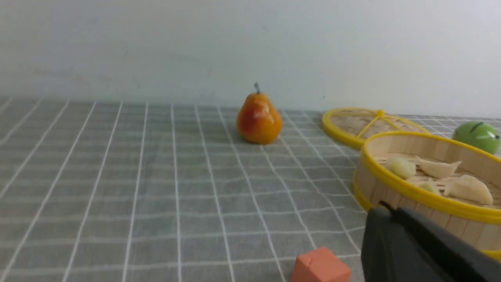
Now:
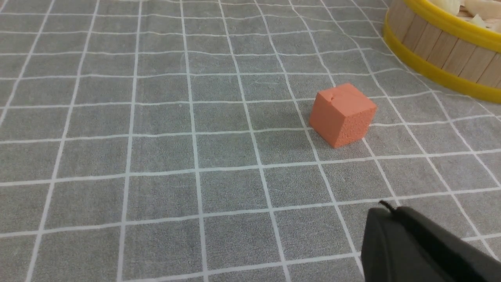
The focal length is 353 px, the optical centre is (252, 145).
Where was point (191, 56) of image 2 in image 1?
[182, 218]
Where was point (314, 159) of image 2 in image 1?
out of view
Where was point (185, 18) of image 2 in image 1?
[179, 182]
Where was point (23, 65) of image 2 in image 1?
[26, 232]
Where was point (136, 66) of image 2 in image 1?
[131, 230]
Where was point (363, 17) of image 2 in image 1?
[334, 177]
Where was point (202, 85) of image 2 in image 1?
[191, 246]
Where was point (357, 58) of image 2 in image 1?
[332, 216]
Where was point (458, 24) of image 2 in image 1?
[415, 191]
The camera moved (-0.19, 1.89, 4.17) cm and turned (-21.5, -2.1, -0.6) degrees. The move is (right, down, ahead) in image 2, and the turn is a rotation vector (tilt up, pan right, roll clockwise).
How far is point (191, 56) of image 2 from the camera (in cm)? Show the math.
In image 1: (182, 218)
Lens distortion: small
With the camera's turn undone = (182, 218) rotated by (21.5, 2.1, 0.6) degrees = (196, 83)
Disparity in y = 83 - 56 = 27 px
Pixels from centre = 83 - 145 = -62 px
Depth = (focal length * move down - pixels from centre * move ahead) / disparity = (353 * 1.89 - (-62) * 4.17) / 27 = (667.17 - (-258.54)) / 27 = 925.71 / 27 = 34.3 cm
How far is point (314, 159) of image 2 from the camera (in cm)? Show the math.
In image 1: out of view, so can't triangulate
Depth ~ 27.3 cm
